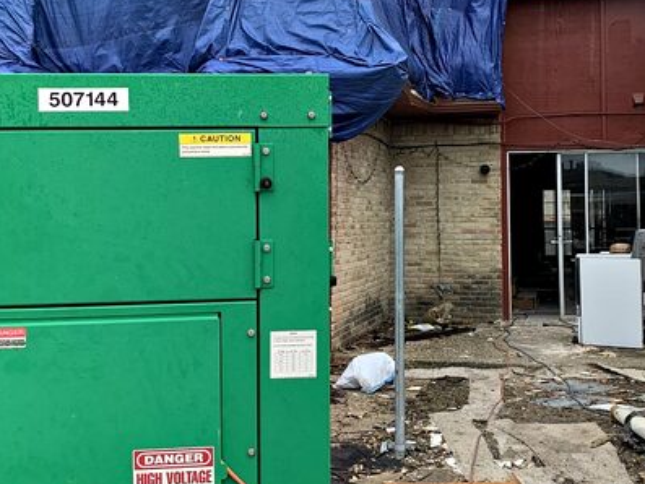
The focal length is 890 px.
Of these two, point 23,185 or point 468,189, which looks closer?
point 23,185

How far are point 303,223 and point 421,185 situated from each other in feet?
43.0

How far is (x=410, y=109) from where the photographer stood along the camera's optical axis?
14.1 metres

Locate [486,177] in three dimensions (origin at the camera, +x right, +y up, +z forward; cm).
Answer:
(281, 111, 1527)

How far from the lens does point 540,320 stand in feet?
49.9

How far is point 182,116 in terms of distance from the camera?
257 centimetres

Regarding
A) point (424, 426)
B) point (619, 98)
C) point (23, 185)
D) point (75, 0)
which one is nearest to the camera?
point (23, 185)

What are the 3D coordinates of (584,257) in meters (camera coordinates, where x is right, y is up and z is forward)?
(3.80, -0.21, 13.03)

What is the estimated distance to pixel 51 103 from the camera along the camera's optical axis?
2521 mm

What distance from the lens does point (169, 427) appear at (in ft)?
8.56

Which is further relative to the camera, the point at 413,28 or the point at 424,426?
the point at 413,28

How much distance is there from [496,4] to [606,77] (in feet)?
12.8

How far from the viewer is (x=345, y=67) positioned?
6.39 meters

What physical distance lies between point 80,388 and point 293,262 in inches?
27.5

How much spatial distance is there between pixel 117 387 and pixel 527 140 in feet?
44.3

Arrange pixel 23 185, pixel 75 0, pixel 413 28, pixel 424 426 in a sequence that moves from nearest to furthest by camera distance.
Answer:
pixel 23 185
pixel 75 0
pixel 424 426
pixel 413 28

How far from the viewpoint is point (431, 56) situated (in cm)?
1113

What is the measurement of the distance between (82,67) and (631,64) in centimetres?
1093

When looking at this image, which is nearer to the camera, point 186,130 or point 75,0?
point 186,130

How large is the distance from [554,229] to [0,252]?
13.9 meters

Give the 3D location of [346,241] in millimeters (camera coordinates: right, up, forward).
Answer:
(333, 20, 12198)

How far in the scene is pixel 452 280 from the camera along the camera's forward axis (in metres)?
15.4

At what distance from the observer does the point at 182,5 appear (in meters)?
6.24
